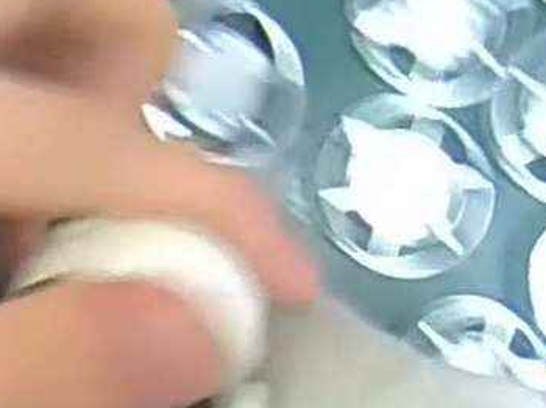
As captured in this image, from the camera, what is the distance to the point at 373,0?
282 millimetres

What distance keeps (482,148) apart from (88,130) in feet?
0.44

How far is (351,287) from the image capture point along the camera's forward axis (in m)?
0.28

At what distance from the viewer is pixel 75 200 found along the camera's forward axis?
18.0 centimetres

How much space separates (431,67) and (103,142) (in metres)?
0.13

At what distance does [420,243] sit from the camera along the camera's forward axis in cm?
28.8

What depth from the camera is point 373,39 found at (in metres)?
0.28

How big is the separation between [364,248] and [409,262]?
0.038 feet

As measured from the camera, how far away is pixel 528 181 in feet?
0.96

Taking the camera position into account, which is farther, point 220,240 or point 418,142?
point 418,142

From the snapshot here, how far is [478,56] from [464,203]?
0.04 metres

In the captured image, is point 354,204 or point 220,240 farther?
point 354,204

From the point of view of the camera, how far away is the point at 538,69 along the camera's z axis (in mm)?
291

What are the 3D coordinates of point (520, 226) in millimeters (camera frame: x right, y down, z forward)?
(59, 6, 293)

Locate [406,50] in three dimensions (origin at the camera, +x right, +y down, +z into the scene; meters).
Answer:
(0.031, -0.036, 0.285)

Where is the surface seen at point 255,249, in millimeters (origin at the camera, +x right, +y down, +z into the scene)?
(-3, 7, 186)

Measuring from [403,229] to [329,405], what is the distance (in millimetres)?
102

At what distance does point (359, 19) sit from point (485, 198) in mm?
53

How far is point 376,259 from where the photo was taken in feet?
0.94

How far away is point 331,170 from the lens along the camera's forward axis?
284 millimetres

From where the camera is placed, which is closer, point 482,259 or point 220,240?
point 220,240
